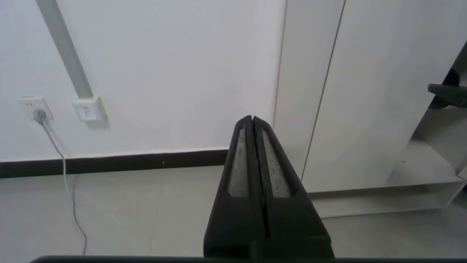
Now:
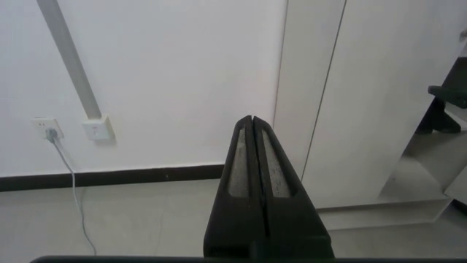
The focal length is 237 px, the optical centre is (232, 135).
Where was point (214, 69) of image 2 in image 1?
[213, 43]
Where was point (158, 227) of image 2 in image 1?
[154, 215]
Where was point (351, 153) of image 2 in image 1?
[361, 128]
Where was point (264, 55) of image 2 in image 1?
[266, 28]
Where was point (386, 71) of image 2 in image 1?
[402, 31]
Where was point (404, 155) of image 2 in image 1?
[413, 141]
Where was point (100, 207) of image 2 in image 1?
[92, 195]
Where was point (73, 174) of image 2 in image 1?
[64, 160]
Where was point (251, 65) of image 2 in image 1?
[252, 40]
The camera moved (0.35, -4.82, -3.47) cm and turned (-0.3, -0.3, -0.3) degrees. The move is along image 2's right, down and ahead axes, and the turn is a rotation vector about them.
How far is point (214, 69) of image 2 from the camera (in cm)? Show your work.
Match in image 1: (213, 43)
Lens distortion: small
With the camera's turn undone = (213, 43) rotated by (0.3, 0.3, 0.3) degrees = (215, 42)
Disparity in y = 42 − 69 = -27 px
Pixels from centre = 42 − 135 = -93 px
Depth = (focal length × move down − pixels from centre × move ahead) ÷ disparity = (237 × (-4.82) − (-93) × (-3.47)) ÷ (-27) = (-1142.34 − 322.71) ÷ (-27) = -1465.05 ÷ (-27) = 54.3 cm
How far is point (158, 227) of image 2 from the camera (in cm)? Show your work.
Match in image 1: (154, 215)
Lens distortion: small
With the camera's turn undone = (154, 215) rotated by (0.3, 0.3, 0.3) degrees = (155, 213)
Disparity in y = 213 − 227 = -14 px
Pixels from centre = 213 − 135 = 78 px
Depth = (focal length × move down − pixels from centre × move ahead) ÷ disparity = (237 × (-4.82) − 78 × (-3.47)) ÷ (-14) = (-1142.34 − (-270.66)) ÷ (-14) = -871.68 ÷ (-14) = 62.3 cm
